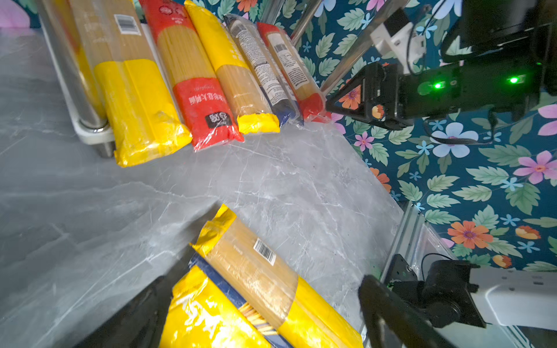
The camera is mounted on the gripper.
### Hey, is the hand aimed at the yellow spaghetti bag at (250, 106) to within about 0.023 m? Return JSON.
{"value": false}

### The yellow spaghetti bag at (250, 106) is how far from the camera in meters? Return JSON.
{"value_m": 0.326}

